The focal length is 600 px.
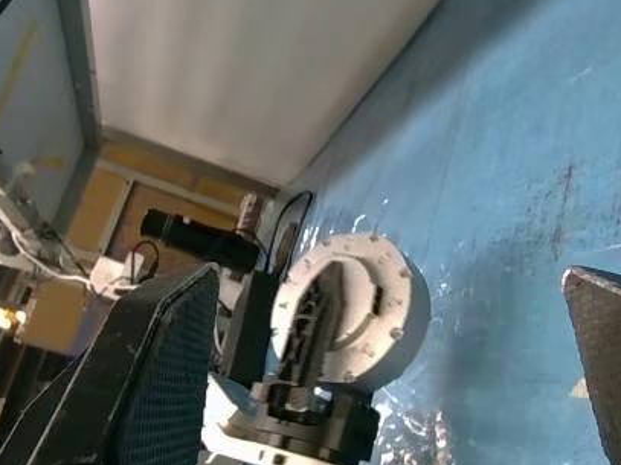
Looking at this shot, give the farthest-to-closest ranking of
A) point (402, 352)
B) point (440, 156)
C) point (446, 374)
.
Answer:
point (440, 156) > point (446, 374) > point (402, 352)

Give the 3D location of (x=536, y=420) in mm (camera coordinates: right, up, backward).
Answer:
(105, -87, -278)

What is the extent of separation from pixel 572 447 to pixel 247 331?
1.626 feet

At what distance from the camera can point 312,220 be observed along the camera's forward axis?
0.93 metres

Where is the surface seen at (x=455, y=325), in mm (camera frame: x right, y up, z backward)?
(92, -59, -381)

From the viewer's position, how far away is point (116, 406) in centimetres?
6.4

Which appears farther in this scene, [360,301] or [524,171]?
[524,171]

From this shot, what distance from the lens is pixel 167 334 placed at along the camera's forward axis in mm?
75

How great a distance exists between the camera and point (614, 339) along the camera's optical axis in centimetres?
8.7

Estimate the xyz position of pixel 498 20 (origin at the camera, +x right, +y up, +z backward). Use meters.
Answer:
(0.161, 0.182, -0.509)

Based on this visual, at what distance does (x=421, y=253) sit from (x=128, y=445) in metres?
0.43

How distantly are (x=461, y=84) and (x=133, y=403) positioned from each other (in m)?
0.52

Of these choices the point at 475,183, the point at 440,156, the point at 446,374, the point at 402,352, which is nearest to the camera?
the point at 402,352

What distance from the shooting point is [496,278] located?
0.36 m

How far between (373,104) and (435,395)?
1.788 ft

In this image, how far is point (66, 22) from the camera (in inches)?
28.27

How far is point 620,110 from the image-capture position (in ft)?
1.00

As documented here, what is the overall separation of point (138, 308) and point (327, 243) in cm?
31.2

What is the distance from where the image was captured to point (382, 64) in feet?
2.85

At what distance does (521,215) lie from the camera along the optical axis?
35.7 centimetres

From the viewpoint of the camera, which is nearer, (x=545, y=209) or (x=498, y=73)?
(x=545, y=209)

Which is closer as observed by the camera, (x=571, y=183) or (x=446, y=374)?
(x=571, y=183)
